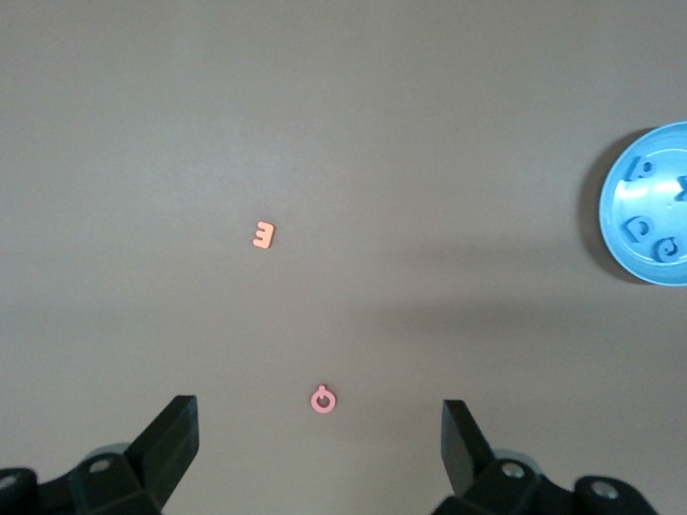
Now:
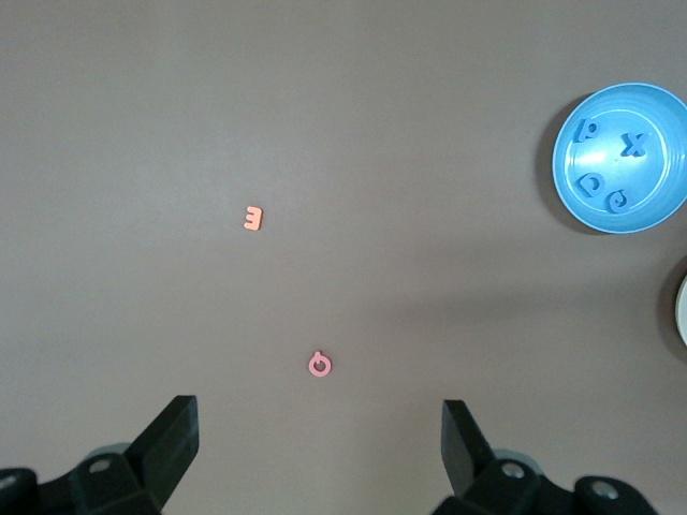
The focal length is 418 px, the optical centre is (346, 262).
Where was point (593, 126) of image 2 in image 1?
[648, 164]
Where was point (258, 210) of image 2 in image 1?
[269, 227]
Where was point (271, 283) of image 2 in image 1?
[277, 307]
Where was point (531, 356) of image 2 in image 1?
[555, 409]
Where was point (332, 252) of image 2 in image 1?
[347, 279]
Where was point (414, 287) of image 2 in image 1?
[434, 323]
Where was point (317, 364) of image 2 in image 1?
[320, 399]
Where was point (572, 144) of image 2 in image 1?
[623, 182]
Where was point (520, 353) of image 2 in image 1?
[542, 404]
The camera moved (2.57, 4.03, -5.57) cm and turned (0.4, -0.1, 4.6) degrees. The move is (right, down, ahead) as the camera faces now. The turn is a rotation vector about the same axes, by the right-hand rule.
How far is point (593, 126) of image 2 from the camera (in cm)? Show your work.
Match in image 1: (648, 164)
Lens distortion: small
Corrected for the turn = (648, 164) rotated by (-0.4, 0.1, -4.6) degrees = (640, 143)
Disparity in x = 640 − 593 = 47 px
Pixels from centre = 640 − 346 = 294 px
Depth = (focal length × move right − pixels from centre × move ahead) / disparity = (418 × 2.57 − 294 × (-5.57)) / 47 = (1074.26 − (-1637.58)) / 47 = 2711.84 / 47 = 57.7 cm
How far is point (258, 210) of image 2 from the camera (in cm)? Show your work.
Match in image 1: (269, 227)
Lens distortion: small
Corrected for the turn = (269, 227) rotated by (-0.4, 0.1, -4.6) degrees = (267, 236)
Disparity in y = 236 − 210 = 26 px
Pixels from centre = 236 − 262 = -26 px
Depth = (focal length × move down − pixels from centre × move ahead) / disparity = (418 × 4.03 − (-26) × (-5.57)) / 26 = (1684.54 − 144.82) / 26 = 1539.72 / 26 = 59.2 cm
